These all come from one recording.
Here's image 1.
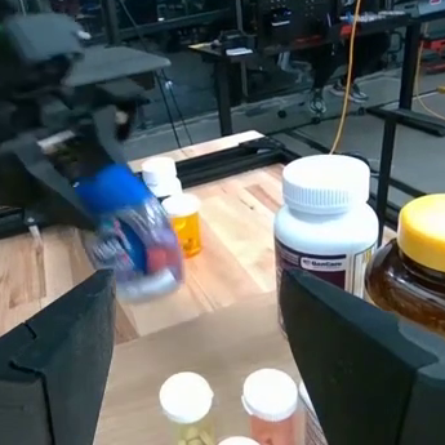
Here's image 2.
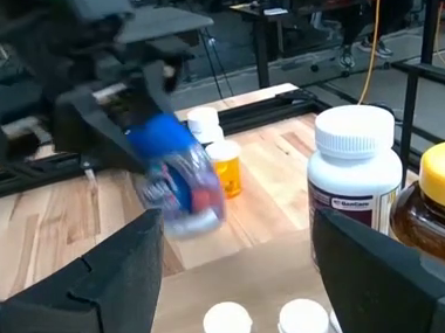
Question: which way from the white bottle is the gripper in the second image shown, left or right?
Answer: left

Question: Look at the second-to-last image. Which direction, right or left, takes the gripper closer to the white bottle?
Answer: right

